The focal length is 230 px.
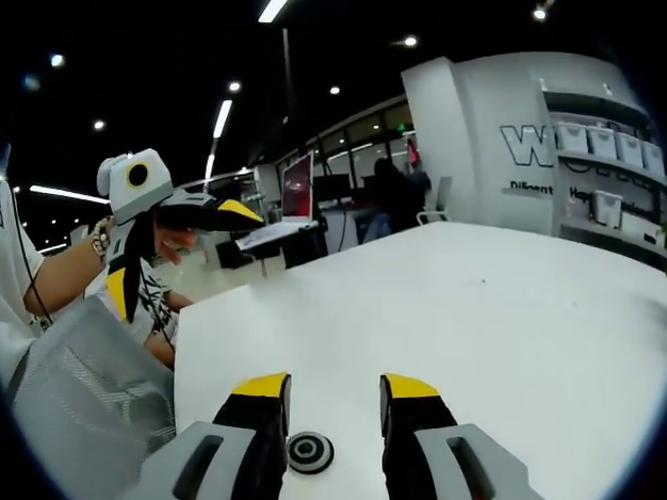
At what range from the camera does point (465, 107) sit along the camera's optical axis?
1415mm

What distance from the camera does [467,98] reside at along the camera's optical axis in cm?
137.4

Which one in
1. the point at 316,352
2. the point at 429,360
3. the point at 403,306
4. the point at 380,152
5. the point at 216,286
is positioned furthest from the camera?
the point at 380,152

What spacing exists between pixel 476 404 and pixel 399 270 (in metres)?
0.389

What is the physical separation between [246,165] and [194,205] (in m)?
5.147

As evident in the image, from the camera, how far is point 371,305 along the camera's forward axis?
392mm

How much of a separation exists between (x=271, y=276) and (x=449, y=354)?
1.664 feet

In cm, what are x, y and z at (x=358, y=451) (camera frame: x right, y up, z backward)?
(2.2, -17.6, -13.8)

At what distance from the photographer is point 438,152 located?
1.812 m

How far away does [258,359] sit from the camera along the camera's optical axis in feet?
0.931

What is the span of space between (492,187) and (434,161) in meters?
0.643

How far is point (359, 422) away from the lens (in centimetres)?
17.1

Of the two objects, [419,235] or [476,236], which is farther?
[419,235]

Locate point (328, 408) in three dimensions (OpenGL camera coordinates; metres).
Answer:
(-0.005, -0.165, -0.193)

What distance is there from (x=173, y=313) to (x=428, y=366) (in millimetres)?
831

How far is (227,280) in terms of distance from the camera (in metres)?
2.632

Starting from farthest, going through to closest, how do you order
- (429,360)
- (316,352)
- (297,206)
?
(297,206)
(316,352)
(429,360)

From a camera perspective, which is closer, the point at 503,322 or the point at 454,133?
the point at 503,322

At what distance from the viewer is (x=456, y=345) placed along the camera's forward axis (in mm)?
245

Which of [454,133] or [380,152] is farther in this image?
[380,152]

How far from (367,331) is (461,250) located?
442 mm

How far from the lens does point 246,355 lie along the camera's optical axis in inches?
11.60

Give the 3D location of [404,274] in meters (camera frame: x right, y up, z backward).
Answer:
(0.162, -0.055, -0.495)
